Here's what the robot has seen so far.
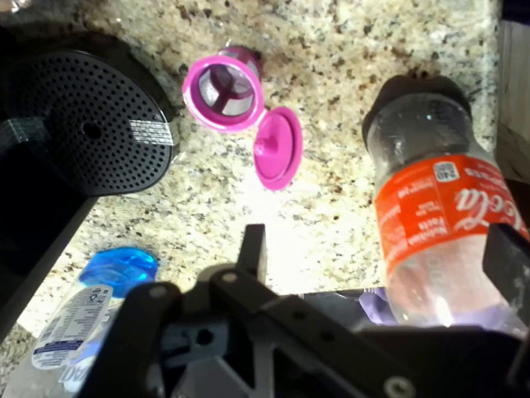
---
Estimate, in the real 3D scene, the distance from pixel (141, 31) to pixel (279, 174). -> 5.9 inches
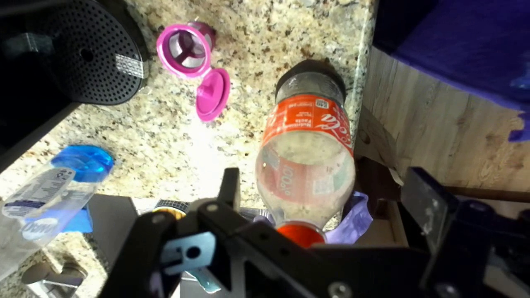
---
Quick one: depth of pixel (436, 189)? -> 5.2 inches
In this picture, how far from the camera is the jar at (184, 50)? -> 12.7 inches
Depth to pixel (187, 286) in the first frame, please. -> 19.3 inches
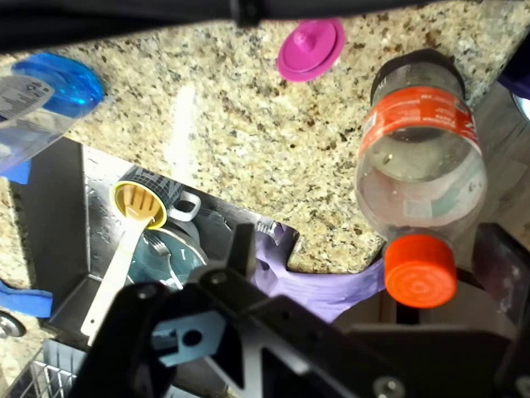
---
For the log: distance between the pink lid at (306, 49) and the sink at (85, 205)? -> 27.0 inches
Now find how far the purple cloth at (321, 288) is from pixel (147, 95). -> 12.4 inches
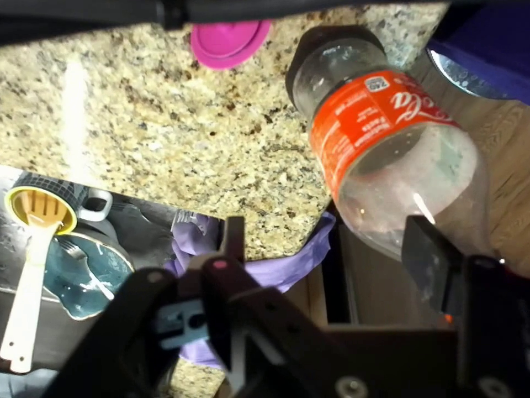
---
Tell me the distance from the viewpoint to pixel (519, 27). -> 12.9 inches
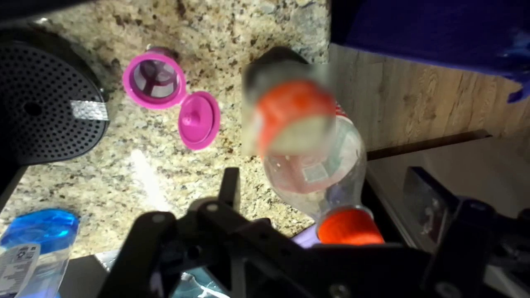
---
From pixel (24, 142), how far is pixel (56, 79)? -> 3.1 inches
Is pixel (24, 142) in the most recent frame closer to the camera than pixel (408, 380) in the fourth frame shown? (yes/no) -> no
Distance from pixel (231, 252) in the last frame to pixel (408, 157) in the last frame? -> 68.7 inches
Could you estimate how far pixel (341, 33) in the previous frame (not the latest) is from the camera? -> 11.4 inches
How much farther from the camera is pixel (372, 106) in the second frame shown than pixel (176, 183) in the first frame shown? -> 37.9 inches
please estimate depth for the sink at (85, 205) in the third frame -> 32.7 inches
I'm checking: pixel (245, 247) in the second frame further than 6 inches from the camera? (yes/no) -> no
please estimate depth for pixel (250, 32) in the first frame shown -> 11.1 inches
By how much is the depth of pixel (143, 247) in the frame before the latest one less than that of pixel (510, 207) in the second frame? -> 28.3 inches
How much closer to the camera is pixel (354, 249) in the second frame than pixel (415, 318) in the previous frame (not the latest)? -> 54.4 inches
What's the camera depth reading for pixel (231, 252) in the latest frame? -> 3.7 inches
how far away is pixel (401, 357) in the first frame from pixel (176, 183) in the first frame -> 12.8 inches
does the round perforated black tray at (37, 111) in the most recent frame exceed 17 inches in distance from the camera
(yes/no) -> no
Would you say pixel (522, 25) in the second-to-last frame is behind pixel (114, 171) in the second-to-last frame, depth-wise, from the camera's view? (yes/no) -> no
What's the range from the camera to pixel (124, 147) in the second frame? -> 17.6 inches
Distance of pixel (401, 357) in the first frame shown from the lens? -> 3.3 inches
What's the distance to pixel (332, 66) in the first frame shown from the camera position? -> 11.3 inches
